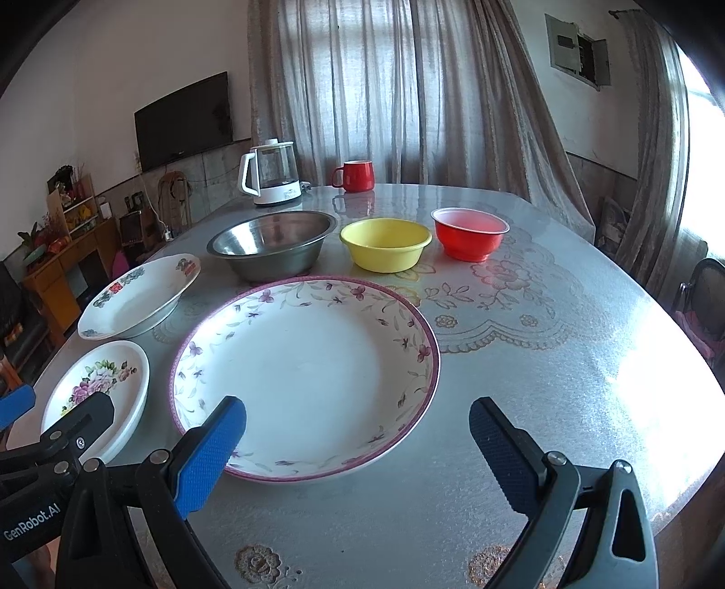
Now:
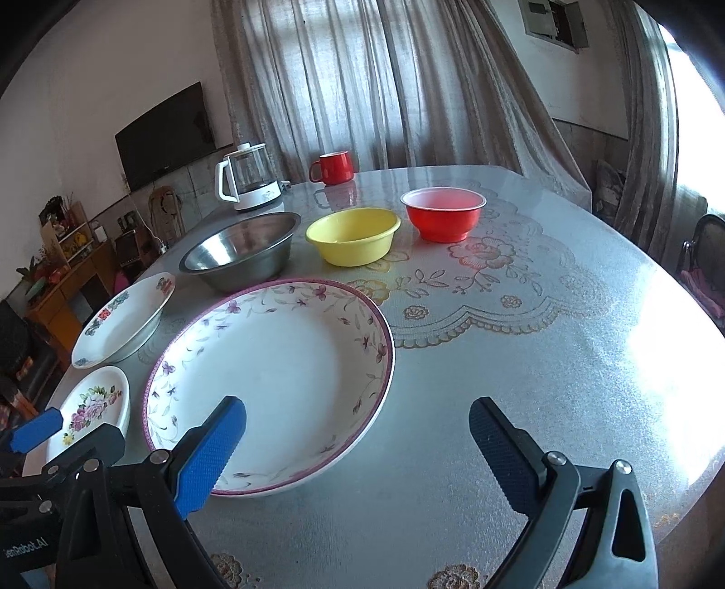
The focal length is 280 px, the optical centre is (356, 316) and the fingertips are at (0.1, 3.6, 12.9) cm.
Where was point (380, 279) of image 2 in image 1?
[410, 287]
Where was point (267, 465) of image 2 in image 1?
[312, 453]
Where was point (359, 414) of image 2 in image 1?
[406, 407]
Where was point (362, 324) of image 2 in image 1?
[401, 326]
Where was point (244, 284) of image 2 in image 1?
[272, 276]
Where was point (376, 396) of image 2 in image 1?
[424, 391]
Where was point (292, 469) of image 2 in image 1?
[342, 457]
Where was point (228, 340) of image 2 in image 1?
[260, 328]
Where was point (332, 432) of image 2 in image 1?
[378, 423]
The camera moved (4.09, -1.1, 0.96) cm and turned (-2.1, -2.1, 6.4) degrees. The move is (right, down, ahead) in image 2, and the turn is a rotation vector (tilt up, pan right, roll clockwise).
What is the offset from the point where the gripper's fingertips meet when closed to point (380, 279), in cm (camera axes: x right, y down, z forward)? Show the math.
Same point in image 1: (410, 287)
Lens distortion: small
Without the rotation = (410, 287) rotated by (2.1, 2.1, -6.4) degrees = (417, 270)
Parallax in x = 417 - 380 = 37 px
Pixels from centre = 417 - 356 = 61 px
Depth = (focal length · move right - pixels from centre · move ahead) / parallax = (280 · 4.09 - 61 · 0.96) / 37 = (1145.2 - 58.56) / 37 = 1086.64 / 37 = 29.4 cm
Right of the camera = (x - centre x) · depth / focal length = (380 - 356) · 29.4 / 280 = 2.5 cm
Down from the camera = (y - centre y) · depth / focal length = (279 - 316) · 29.4 / 280 = -3.9 cm
From the fingertips = (right, down, depth) - fingertips = (2.5, -3.9, 29.4) - (0.1, 3.6, 12.9) = (2.4, -7.5, 16.5) cm
Is that point where the fingertips would close? no
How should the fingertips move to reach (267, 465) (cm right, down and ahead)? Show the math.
Same point in image 1: (312, 453)
Lens distortion: too large to triangulate
Depth ≈ 14.2 cm
Right of the camera ≈ -5.3 cm
Down from the camera ≈ 8.8 cm
From the fingertips = (right, down, depth) - fingertips = (-5.3, 8.8, 14.2) - (0.1, 3.6, 12.9) = (-5.4, 5.2, 1.3) cm
Is that point where the fingertips would close? no
